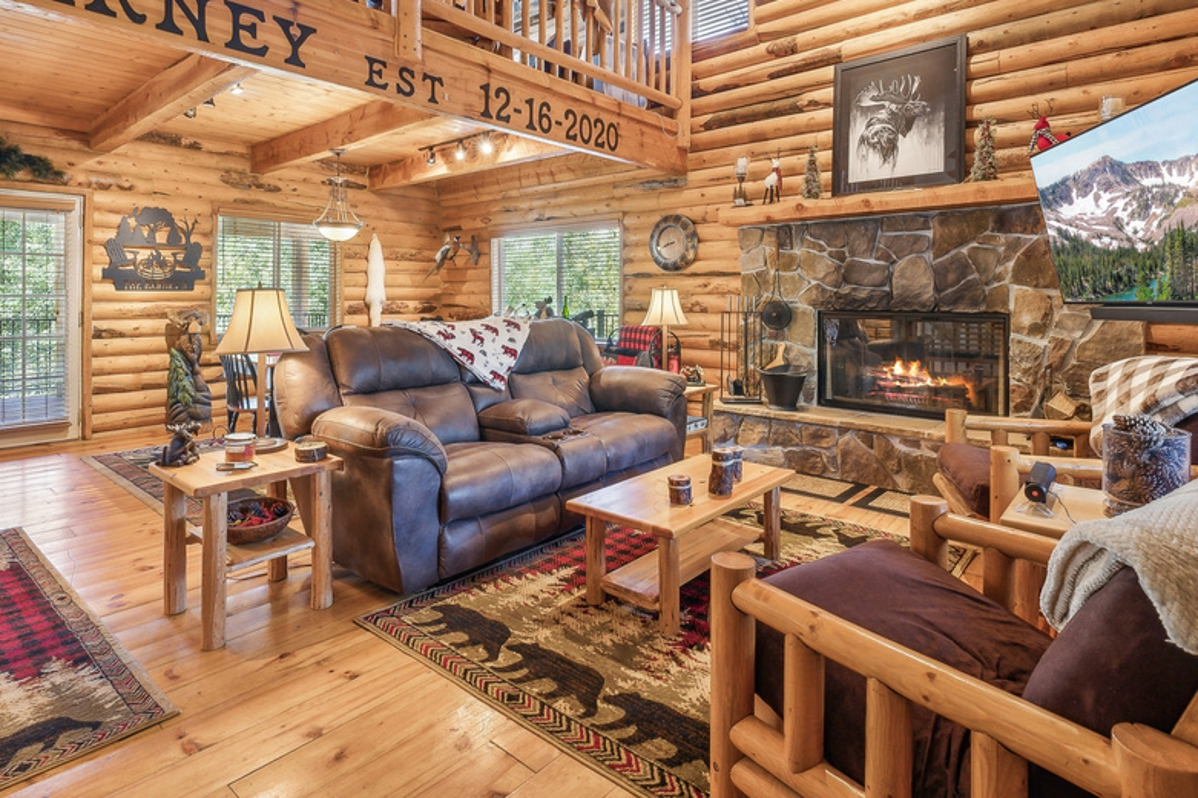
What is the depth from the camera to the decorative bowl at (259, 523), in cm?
250.5
